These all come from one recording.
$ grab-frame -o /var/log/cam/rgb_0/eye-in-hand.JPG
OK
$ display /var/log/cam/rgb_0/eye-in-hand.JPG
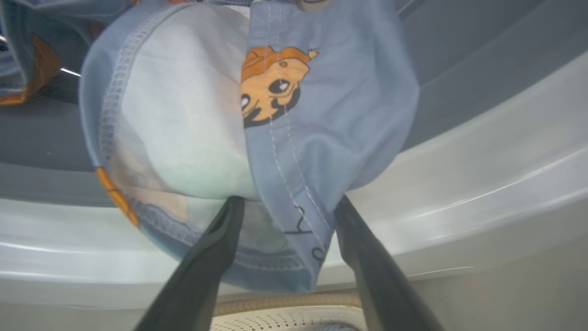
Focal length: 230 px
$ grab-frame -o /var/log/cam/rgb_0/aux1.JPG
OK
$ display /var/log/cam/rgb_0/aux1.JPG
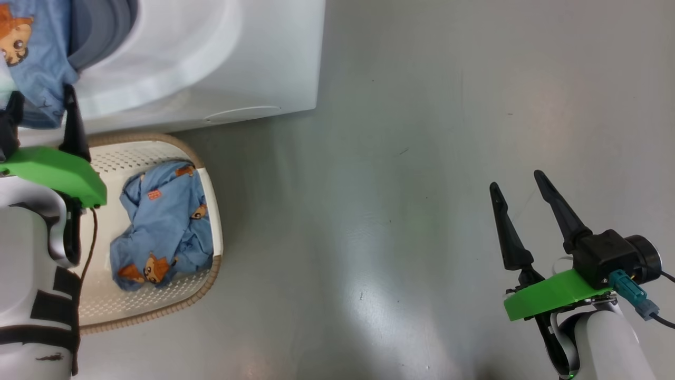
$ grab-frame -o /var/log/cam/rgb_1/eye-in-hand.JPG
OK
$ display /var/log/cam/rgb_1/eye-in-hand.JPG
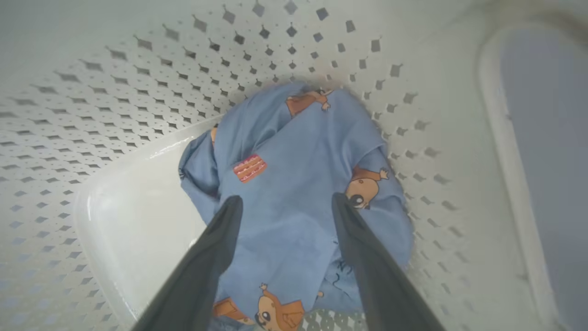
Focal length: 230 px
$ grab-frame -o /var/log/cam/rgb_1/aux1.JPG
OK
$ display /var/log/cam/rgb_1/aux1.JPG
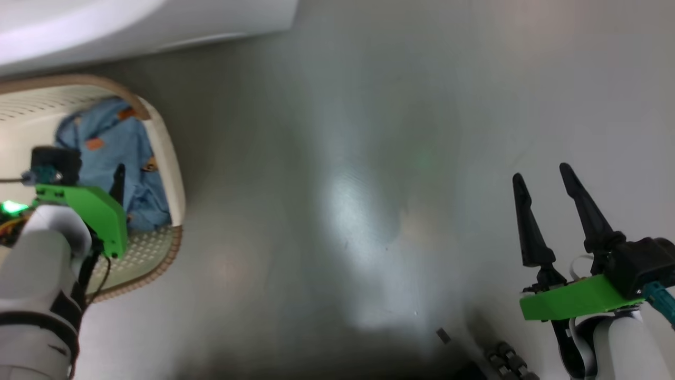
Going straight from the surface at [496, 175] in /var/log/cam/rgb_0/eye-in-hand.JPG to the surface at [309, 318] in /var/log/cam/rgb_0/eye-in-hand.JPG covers 22.8 centimeters.
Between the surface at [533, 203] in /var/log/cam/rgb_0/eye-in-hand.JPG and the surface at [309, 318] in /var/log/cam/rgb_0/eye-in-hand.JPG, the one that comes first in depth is the surface at [533, 203] in /var/log/cam/rgb_0/eye-in-hand.JPG.
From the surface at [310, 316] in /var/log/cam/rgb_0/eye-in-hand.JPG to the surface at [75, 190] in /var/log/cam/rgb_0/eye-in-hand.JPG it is 23.5 centimeters.
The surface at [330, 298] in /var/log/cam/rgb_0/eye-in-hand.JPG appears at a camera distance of 21.2 centimeters.
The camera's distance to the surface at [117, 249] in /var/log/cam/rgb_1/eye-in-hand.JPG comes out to 18.8 centimeters.
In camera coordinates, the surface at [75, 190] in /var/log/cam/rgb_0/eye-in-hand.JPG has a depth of 9.6 centimeters.
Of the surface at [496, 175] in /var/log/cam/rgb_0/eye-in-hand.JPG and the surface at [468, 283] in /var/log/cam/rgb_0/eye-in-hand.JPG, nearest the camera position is the surface at [496, 175] in /var/log/cam/rgb_0/eye-in-hand.JPG.
